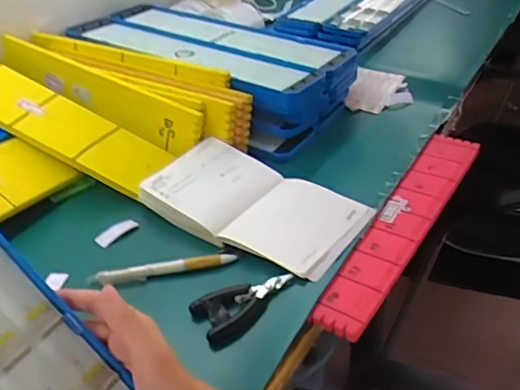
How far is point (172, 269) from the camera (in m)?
0.530
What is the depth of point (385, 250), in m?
0.583
